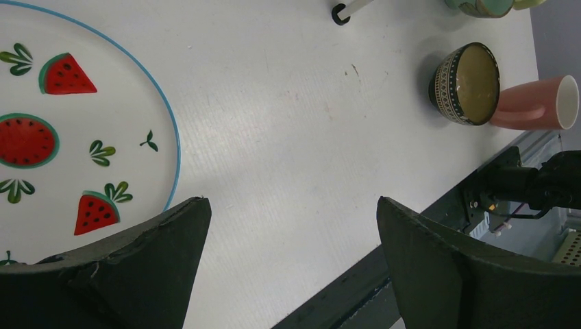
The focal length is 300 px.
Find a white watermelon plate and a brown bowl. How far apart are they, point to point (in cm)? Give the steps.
White watermelon plate: pixel (69, 137), depth ≈ 22.9 cm
Brown bowl: pixel (468, 82), depth ≈ 41.5 cm
Gap across the image ≈ 43.2 cm
Depth gap = 41.5 - 22.9 = 18.6 cm
Straight-line distance = sqrt(gap across the image^2 + depth gap^2) = sqrt(43.2^2 + 18.6^2) = 47.0 cm
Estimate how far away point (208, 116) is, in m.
0.289
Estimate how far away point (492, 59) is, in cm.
42.9
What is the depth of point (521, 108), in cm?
46.5
